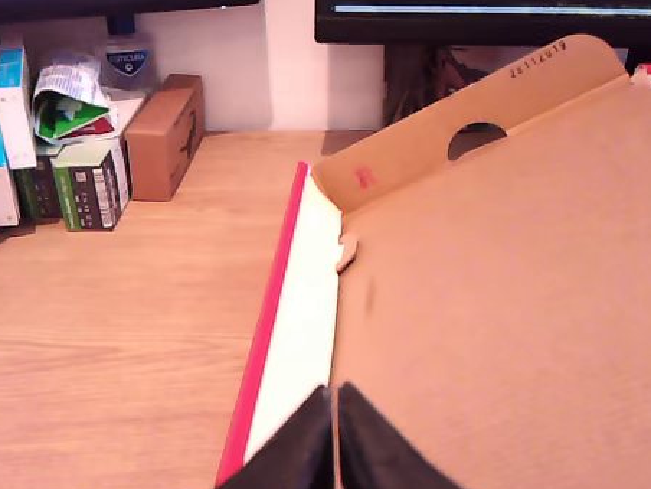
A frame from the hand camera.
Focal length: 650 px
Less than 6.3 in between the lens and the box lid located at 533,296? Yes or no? No
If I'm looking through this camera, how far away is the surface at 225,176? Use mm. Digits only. 542
